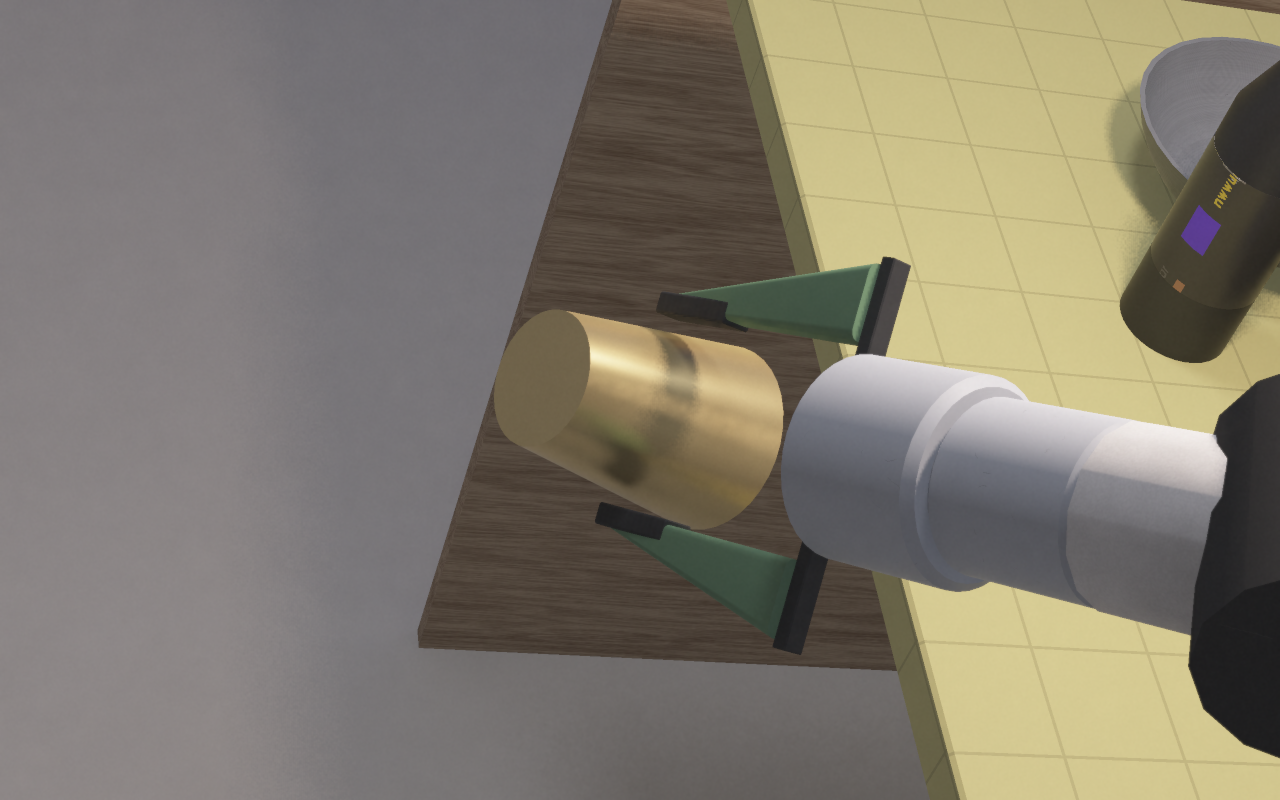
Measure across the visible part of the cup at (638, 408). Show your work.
True size ≈ 6.0 cm
Edges: (608, 489), (667, 332)
Size in pixels = sqrt((667 - 608)^2 + (489 - 332)^2) = 168 px
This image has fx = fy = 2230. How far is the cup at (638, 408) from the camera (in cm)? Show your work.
Depth = focal length * true size / size in pixels = 2230 * 6.0 / 168 = 79.6 cm
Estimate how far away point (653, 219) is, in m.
1.677
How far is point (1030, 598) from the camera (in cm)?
101.5
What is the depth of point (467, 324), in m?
2.338
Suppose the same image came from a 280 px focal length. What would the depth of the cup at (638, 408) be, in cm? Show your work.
Depth = focal length * true size / size in pixels = 280 * 6.0 / 168 = 10.0 cm
